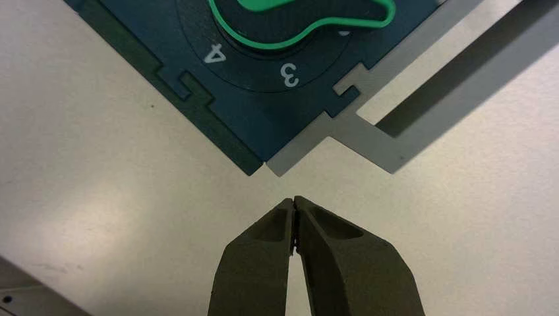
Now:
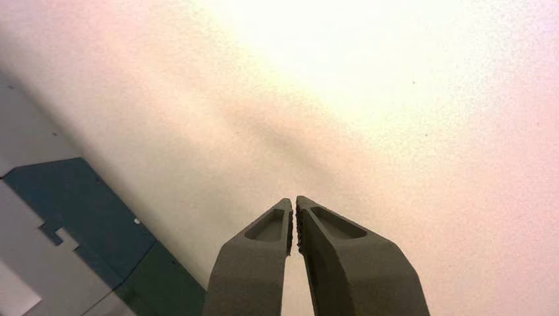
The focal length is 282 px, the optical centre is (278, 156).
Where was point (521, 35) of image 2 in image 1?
out of view
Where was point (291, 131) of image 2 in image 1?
out of view
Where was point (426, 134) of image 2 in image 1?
out of view
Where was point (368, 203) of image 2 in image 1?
[535, 98]
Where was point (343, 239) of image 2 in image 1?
on the gripper
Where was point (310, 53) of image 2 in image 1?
out of view
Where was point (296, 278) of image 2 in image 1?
[413, 179]
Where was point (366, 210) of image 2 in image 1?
[530, 107]
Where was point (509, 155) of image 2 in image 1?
out of view
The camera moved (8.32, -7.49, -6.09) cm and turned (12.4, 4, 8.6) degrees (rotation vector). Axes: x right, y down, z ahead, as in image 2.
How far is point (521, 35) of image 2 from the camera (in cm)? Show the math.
Same point in image 1: out of view, so can't triangulate
Depth: about 30.5 cm
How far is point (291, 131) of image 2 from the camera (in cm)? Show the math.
Same point in image 1: out of view, so can't triangulate
Depth: about 28.2 cm
